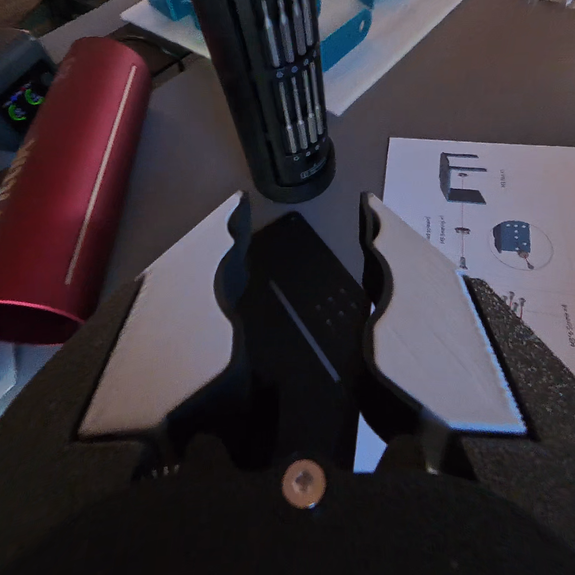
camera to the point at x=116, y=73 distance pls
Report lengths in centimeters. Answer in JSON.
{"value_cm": 24.8}
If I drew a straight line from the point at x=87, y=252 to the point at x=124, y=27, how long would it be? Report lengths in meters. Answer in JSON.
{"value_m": 0.297}
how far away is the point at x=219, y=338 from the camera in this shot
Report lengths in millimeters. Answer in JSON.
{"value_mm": 81}
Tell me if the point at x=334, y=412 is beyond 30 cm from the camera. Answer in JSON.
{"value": false}
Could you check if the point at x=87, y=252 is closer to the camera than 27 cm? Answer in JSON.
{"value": true}
